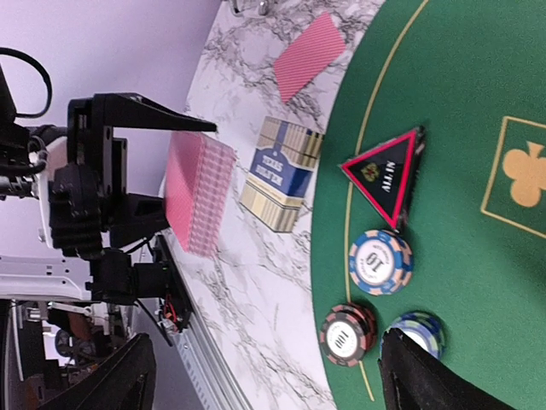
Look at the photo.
From where the picture was taken, the surface at 453,36 is about 14.2 cm away.
Comparing how far the surface at 138,153 and the surface at 283,57 are from the camera, the farther is the surface at 138,153.
Of the surface at 231,223 and the surface at 362,301, the more distant from the viewpoint is the surface at 231,223.
The straight-line distance between the surface at 453,36 and the surface at 231,223 is 28.8 cm.
The surface at 78,103 appears at a camera distance of 15.2 cm.
